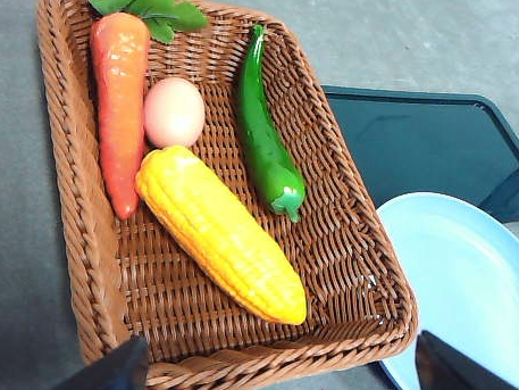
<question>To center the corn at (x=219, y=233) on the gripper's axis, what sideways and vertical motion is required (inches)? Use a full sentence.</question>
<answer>In the gripper's frame, pointing the fingers straight at the corn at (x=219, y=233) calls for a shift of 1.5 inches to the left and 1.6 inches down.</answer>
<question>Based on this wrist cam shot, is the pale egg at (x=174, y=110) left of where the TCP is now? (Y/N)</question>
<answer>Y</answer>
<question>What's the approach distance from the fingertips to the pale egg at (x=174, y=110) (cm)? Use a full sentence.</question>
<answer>The forward distance from the fingertips along the approach axis to the pale egg at (x=174, y=110) is 25.4 centimetres.</answer>
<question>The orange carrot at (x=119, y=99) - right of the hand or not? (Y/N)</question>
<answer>N</answer>
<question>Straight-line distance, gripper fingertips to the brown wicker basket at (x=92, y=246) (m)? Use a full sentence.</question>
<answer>Distance from the claw tips to the brown wicker basket at (x=92, y=246) is estimated at 0.169 metres.</answer>
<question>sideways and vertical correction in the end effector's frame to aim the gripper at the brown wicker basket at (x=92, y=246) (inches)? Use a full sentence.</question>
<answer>To line the gripper up with the brown wicker basket at (x=92, y=246) in its own frame, it should move 3.8 inches to the left and 1.2 inches down.</answer>
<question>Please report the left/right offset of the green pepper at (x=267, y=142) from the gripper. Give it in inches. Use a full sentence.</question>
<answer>Laterally, the green pepper at (x=267, y=142) lies away from the gripper tips by 0.5 inches to the left.</answer>
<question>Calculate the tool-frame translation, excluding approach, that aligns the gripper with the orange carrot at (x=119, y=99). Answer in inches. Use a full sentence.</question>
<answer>To line the gripper up with the orange carrot at (x=119, y=99) in its own frame, it should move 4.3 inches to the left and 1.1 inches up.</answer>
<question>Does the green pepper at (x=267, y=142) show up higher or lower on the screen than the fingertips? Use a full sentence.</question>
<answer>The green pepper at (x=267, y=142) is higher in the frame.</answer>
